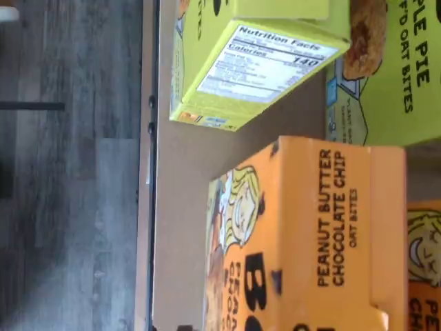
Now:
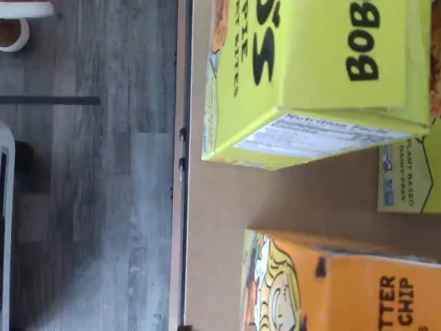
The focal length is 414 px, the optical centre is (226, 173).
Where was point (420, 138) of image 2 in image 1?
[357, 95]
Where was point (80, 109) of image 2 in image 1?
[45, 115]
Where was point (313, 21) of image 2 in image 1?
out of view
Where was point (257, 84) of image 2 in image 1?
[217, 15]
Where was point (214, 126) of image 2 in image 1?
[181, 79]
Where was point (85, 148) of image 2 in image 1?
[49, 153]
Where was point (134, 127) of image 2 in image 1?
[98, 132]
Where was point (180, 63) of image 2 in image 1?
[145, 70]
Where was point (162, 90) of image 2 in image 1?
[128, 97]
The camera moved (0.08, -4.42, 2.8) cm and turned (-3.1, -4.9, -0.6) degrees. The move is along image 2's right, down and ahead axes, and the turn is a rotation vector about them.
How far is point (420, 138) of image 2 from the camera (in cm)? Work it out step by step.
Match in image 1: (357, 95)
Lens distortion: small
With the camera's turn undone = (357, 95) rotated by (3.1, 4.9, 0.6) degrees = (400, 70)
Parallax in y = 70 - 138 = -68 px
Pixels from centre = 70 - 173 = -103 px
Depth = (focal length * move down - pixels from centre * move ahead) / parallax = (414 * (-4.42) - (-103) * 2.8) / (-68) = (-1829.88 - (-288.4)) / (-68) = -1541.48 / (-68) = 22.7 cm
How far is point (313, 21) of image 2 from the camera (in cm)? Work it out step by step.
Match in image 1: out of view, so can't triangulate
Depth ≈ 11.6 cm
